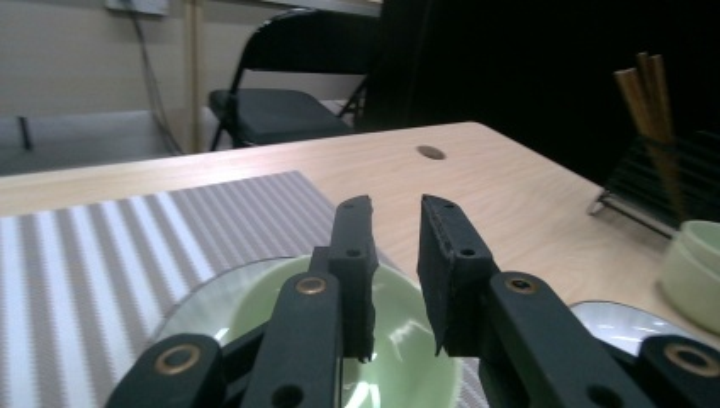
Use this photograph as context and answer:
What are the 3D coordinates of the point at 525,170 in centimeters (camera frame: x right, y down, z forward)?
(28.4, -5.6, 63.3)

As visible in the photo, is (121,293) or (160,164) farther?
(160,164)

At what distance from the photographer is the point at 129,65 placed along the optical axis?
1.245 metres

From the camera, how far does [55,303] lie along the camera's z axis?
0.246 m

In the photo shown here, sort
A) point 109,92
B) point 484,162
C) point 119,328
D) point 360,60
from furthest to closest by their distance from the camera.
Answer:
1. point 109,92
2. point 360,60
3. point 484,162
4. point 119,328

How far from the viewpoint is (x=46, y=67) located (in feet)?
3.683

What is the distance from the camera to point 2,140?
142.1 cm

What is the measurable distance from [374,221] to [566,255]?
238 millimetres

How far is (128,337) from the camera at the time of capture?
23.9cm

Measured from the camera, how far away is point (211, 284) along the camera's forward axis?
9.89 inches

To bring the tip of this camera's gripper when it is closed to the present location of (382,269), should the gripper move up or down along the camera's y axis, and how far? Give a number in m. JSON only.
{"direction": "down", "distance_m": 0.035}

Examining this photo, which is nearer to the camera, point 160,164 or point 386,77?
point 160,164

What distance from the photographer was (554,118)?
1161 millimetres

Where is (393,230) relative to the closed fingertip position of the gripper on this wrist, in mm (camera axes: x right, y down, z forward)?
(26, 22, 289)

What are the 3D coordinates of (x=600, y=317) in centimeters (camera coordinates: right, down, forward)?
(20.5, 9.7, 31.3)

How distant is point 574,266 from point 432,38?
1.348 m

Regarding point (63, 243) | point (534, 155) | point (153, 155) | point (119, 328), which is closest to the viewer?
point (119, 328)

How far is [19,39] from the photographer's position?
1055 mm

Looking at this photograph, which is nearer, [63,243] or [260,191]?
[63,243]

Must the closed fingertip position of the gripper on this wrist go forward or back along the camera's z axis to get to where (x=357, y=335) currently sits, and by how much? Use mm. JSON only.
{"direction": "back", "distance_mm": 34}

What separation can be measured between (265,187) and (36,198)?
7.98 inches

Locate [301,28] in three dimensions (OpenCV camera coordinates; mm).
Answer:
(-143, -422, 882)

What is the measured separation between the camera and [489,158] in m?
0.639

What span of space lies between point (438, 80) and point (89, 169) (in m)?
1.418

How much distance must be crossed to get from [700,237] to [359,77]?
1678 mm

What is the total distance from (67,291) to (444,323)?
28.7 centimetres

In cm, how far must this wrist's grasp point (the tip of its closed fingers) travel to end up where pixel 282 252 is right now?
24.0
